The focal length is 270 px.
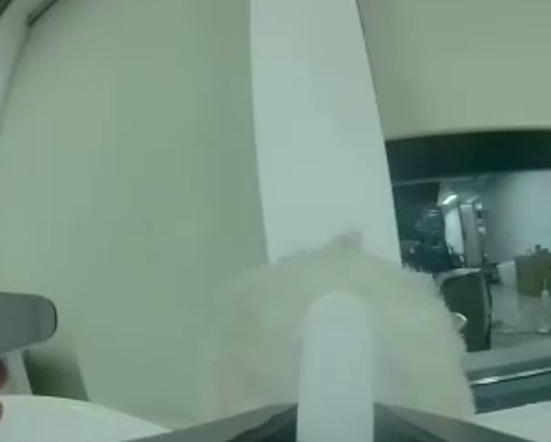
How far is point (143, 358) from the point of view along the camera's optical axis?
2.312 ft

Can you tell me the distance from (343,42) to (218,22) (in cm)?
49.9

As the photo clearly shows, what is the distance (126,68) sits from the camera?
861mm

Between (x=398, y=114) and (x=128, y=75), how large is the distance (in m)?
0.82

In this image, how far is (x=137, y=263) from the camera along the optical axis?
0.74 m

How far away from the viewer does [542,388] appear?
1.337 feet

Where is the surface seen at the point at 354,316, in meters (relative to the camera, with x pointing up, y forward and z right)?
(-0.038, 0.101, 0.030)

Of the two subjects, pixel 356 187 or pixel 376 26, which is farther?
pixel 376 26

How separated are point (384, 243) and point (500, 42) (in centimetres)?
59.8

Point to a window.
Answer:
(515, 263)

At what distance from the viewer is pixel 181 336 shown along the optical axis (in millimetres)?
671

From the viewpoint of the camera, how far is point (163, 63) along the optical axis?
80.4 cm

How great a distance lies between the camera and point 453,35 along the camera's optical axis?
519 millimetres

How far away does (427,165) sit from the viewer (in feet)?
2.50

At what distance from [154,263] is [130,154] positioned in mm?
321

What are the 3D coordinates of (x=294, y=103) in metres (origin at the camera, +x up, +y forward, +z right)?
(0.199, 0.462, 0.026)

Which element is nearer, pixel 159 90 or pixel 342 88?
pixel 342 88

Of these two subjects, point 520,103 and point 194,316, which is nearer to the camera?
point 520,103
